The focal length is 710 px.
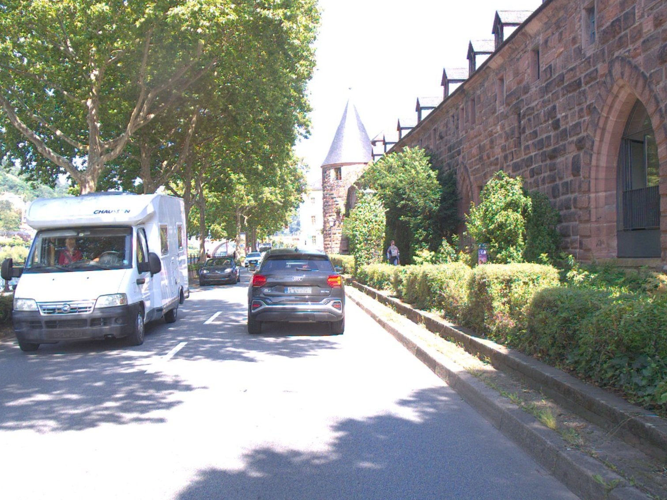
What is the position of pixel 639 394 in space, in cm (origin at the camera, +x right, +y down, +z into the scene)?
(229, 103, 542)

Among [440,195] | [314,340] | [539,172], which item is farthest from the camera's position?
[440,195]

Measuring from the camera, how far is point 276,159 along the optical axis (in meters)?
59.7

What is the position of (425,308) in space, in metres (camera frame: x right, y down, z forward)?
(1.83, 1.11, 14.28)

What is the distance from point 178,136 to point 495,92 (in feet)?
73.8

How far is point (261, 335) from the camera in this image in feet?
41.6

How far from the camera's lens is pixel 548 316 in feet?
23.6

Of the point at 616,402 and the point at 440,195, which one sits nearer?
the point at 616,402

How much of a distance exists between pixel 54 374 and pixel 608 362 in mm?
6816

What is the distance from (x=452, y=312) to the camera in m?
12.2

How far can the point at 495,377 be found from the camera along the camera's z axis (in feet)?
25.3

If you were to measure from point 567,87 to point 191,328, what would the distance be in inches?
585

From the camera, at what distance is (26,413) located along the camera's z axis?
22.3 ft

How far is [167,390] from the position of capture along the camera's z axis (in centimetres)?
776

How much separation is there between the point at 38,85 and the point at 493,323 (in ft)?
96.8

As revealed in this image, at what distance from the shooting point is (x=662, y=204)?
1739 cm

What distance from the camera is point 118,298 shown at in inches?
452

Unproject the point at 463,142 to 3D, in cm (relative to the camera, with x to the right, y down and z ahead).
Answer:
(643, -508, 3565)

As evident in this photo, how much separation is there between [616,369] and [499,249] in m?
20.1

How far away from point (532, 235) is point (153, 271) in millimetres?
13771

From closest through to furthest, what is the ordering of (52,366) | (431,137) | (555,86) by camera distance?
1. (52,366)
2. (555,86)
3. (431,137)

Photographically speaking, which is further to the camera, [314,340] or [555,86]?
[555,86]

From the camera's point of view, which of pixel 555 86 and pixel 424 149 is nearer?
pixel 555 86
